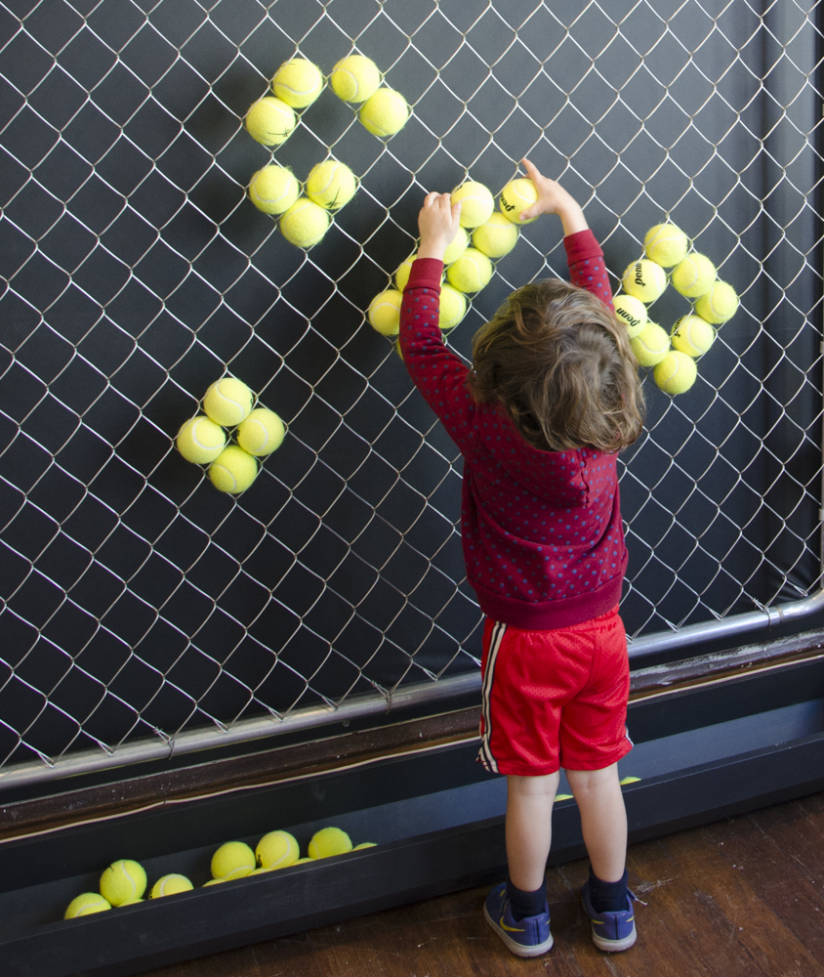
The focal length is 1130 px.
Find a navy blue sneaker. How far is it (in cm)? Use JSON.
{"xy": [520, 930], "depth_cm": 155.1}
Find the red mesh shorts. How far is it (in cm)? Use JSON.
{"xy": [555, 697], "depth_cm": 149.3}
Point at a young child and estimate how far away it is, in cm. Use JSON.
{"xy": [541, 552], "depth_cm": 145.6}
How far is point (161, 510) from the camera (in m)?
1.693
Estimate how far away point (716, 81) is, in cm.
177.5
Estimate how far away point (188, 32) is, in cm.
156.1
